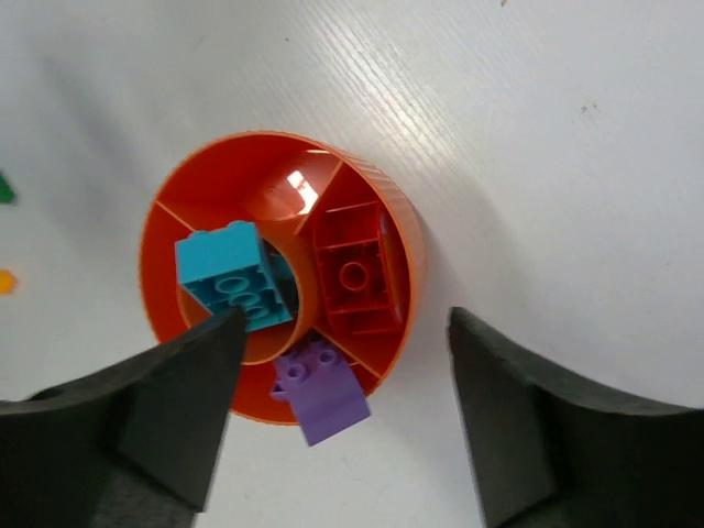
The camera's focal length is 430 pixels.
Prompt: How far does the camera sit from the surface at x=558, y=193? (Unit: centimetres) No need to be exact. Digits only.
Response: 26

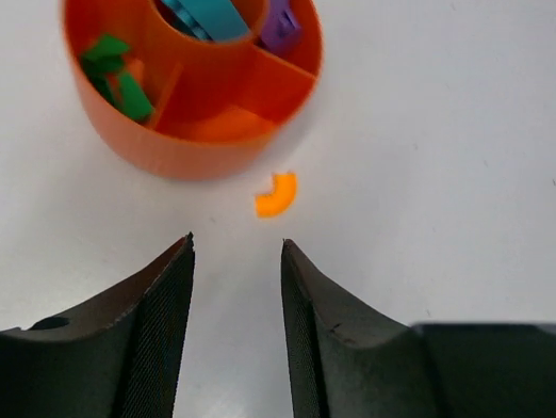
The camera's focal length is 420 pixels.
Prompt: How far does the camera sit from the surface at x=131, y=340? (Unit: centimetres) No need to be exact. Digits only.
Response: 7

